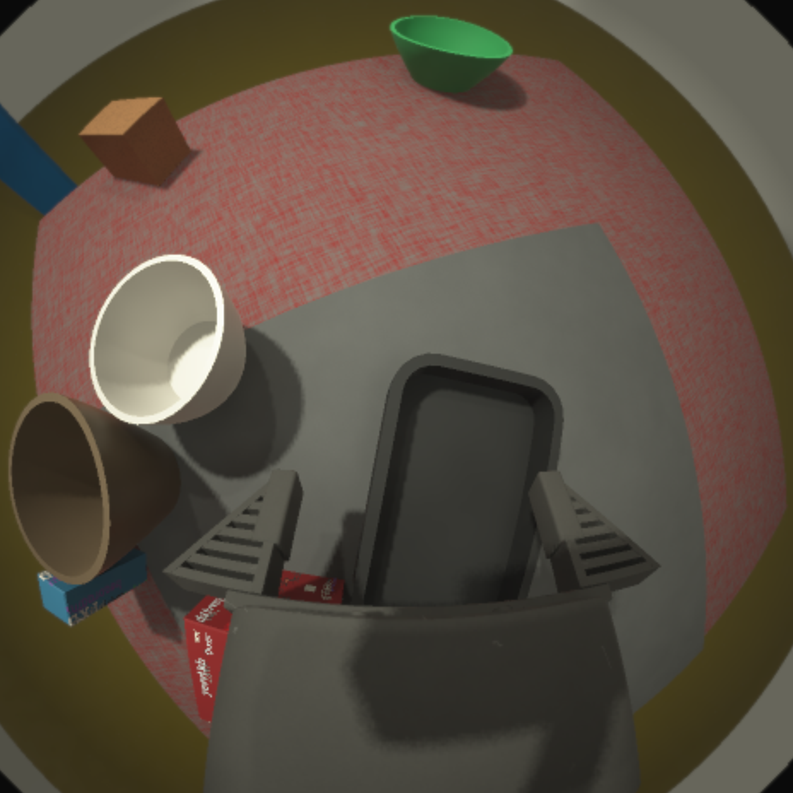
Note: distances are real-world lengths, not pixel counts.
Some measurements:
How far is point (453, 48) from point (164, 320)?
36.8cm

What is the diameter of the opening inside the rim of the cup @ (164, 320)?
6.8cm

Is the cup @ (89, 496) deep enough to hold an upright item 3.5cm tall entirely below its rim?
Yep

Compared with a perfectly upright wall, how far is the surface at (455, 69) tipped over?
22°

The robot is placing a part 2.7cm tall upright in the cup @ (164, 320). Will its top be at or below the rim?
Yep

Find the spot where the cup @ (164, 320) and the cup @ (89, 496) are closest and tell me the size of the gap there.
0.3cm

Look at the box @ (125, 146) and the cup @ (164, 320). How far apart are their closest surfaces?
13.4cm

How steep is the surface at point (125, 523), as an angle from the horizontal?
83°

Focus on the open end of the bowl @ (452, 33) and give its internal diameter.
10.2cm

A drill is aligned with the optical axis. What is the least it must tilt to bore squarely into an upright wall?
81°

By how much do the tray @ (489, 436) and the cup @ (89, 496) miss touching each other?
9.8cm

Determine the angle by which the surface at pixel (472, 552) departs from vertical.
90°

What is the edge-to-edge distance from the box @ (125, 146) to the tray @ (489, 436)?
24.5cm

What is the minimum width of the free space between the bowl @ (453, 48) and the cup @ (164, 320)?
24.6cm

